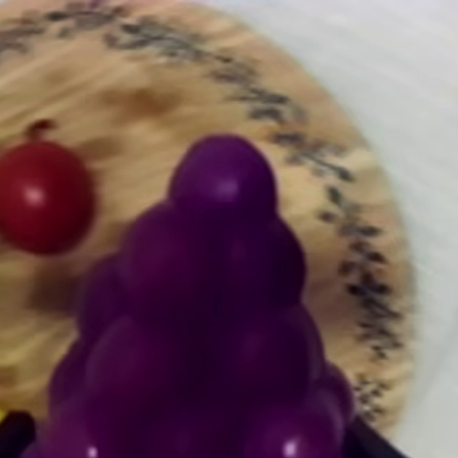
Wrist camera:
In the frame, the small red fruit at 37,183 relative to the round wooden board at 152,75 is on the left.
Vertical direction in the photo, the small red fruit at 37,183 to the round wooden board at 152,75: up.
